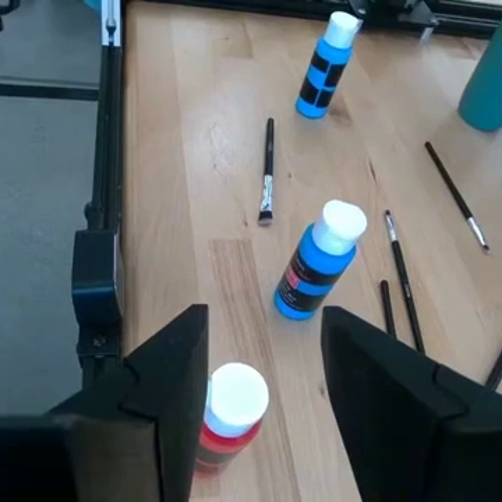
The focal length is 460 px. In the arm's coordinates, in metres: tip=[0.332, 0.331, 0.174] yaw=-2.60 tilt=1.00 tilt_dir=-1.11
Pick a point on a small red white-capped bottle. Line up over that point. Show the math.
Small red white-capped bottle: at (237, 398)
Where the gripper would land: (222, 433)
Offset right in the image ~ 0.006 m
Offset up in the image ~ 0.012 m
Image right, in the arm's axes = (cos(yaw), sin(yaw)) = (cos(-2.60), sin(-2.60)) = (-0.857, -0.516)
Image up, in the arm's axes = (-sin(yaw), cos(yaw)) = (0.516, -0.857)
Move = offset right * image right + offset up * image up = 0.006 * (-0.857, -0.516) + 0.012 * (0.516, -0.857) = (0.001, -0.013) m
New position = tip + move = (0.332, 0.331) + (0.001, -0.013) = (0.333, 0.318) m
Length of the move = sqrt(0.001**2 + (-0.013)**2) = 0.013 m
Lined up before moving (within 0.02 m)? 0.013 < 0.02, so yes
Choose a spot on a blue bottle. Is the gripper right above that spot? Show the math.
Blue bottle: at (321, 260)
Where the gripper would land: (222, 433)
Offset right in the image ~ 0.062 m
Offset up in the image ~ 0.107 m
Image right, in the arm's axes = (cos(yaw), sin(yaw)) = (cos(-2.60), sin(-2.60)) = (-0.857, -0.516)
Image up, in the arm's axes = (-sin(yaw), cos(yaw)) = (0.516, -0.857)
Move = offset right * image right + offset up * image up = 0.062 * (-0.857, -0.516) + 0.107 * (0.516, -0.857) = (0.002, -0.124) m
New position = tip + move = (0.332, 0.331) + (0.002, -0.124) = (0.334, 0.207) m
Length of the move = sqrt(0.002**2 + (-0.124)**2) = 0.124 m
Lined up (within 0.02 m)? 0.124 >= 0.02, so no
